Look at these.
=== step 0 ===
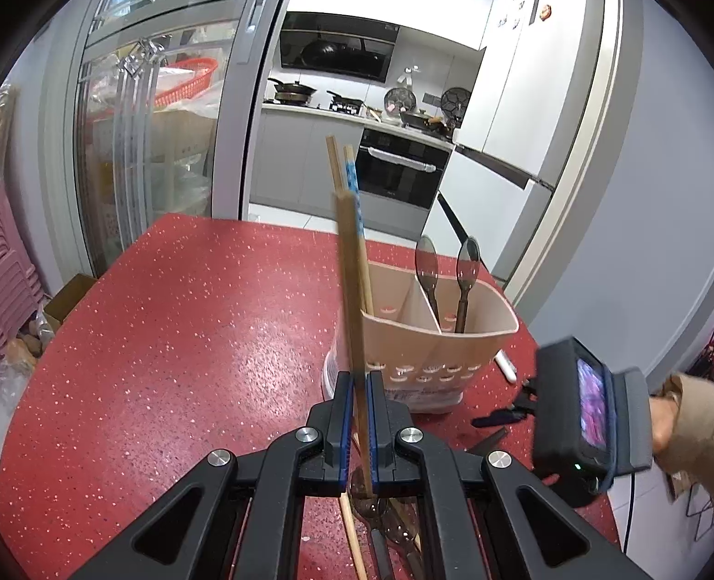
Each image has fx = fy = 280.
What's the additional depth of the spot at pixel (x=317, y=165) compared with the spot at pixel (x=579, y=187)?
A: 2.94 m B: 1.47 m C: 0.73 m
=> B: 1.47 m
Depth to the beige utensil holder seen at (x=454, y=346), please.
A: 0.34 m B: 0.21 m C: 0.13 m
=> B: 0.21 m
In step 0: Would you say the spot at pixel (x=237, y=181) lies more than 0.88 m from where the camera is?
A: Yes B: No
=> B: No
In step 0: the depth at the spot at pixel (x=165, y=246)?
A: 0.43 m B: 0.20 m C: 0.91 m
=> A: 0.43 m
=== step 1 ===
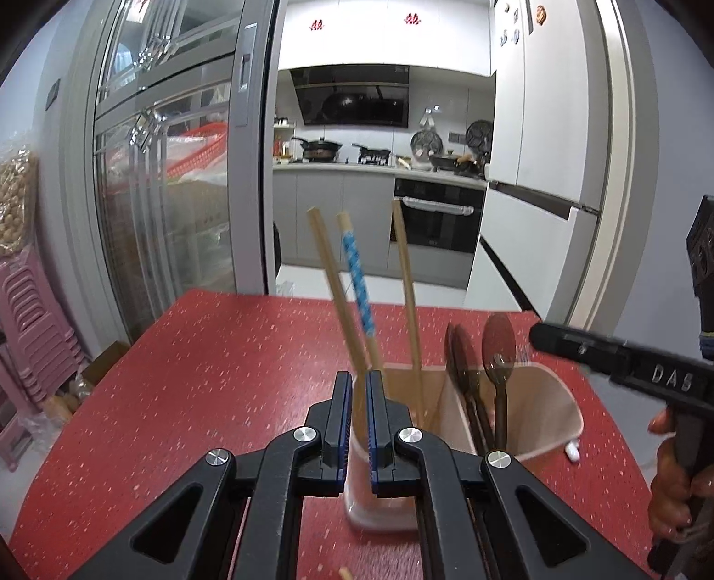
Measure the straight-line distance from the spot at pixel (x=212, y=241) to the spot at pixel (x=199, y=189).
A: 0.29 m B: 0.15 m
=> B: 0.15 m
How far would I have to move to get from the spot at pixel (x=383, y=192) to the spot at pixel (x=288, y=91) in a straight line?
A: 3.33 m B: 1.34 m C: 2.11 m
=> B: 1.34 m
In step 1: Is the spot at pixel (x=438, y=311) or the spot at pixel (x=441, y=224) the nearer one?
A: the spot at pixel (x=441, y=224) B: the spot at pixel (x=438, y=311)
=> B: the spot at pixel (x=438, y=311)
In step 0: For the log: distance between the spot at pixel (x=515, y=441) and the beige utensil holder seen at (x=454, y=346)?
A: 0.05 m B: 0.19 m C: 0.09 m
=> B: 0.19 m
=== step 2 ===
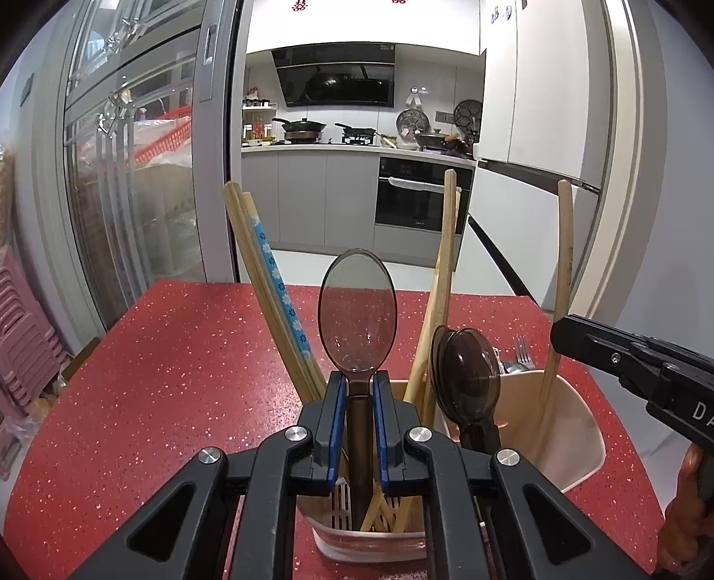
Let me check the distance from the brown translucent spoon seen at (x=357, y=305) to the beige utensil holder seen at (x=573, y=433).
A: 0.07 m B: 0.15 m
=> B: 0.15 m
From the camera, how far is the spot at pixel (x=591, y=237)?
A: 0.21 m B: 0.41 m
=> B: 0.41 m
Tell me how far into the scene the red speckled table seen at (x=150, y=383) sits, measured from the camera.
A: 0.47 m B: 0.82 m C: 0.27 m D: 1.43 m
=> C: 0.27 m
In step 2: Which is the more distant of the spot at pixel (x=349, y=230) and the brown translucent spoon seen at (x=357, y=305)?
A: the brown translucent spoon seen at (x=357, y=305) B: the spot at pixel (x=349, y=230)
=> B: the spot at pixel (x=349, y=230)
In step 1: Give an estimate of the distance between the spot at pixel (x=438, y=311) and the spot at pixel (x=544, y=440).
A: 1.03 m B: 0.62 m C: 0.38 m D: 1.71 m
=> C: 0.38 m
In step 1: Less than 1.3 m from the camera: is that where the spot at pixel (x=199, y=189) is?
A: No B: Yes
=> B: Yes
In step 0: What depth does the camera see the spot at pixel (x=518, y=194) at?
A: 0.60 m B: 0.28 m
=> A: 0.60 m
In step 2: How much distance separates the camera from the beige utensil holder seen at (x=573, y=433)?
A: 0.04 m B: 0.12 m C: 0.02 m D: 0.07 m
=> B: 0.12 m
